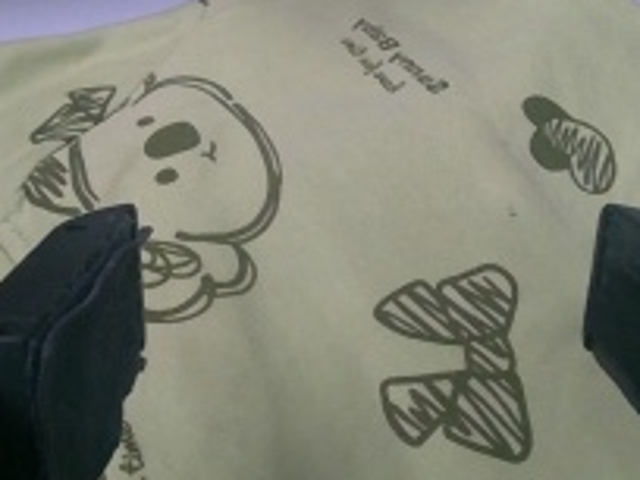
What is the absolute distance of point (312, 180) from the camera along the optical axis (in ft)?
0.634

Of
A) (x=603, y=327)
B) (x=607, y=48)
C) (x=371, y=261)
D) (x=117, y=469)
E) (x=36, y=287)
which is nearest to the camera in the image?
(x=36, y=287)

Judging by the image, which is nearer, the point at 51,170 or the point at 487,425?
the point at 487,425

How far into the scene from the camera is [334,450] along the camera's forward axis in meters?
0.143

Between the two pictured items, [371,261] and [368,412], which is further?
[371,261]

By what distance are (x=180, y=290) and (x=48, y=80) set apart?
0.108 m

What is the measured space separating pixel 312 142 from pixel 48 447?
0.154 metres

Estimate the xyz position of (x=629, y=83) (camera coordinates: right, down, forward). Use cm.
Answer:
(10.2, -5.2, 22.5)

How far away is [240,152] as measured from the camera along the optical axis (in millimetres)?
189

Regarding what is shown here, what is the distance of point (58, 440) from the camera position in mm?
70

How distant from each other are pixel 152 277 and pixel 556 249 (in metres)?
0.108

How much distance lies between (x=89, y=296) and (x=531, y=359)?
0.125 metres

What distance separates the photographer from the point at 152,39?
0.239 metres

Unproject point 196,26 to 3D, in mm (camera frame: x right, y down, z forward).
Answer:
(-45, -78, 245)

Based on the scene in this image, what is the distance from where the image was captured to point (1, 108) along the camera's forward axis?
21.6cm

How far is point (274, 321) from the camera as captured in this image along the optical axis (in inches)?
6.15

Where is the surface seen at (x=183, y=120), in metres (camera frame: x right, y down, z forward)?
(-0.040, -0.035, 0.196)

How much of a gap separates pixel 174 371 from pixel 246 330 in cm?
1.8

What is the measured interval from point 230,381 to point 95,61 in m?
0.136

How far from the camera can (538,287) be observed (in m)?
0.181

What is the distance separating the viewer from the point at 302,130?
215 millimetres

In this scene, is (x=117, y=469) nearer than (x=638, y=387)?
No

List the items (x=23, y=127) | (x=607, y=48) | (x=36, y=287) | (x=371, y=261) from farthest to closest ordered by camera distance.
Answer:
1. (x=607, y=48)
2. (x=23, y=127)
3. (x=371, y=261)
4. (x=36, y=287)
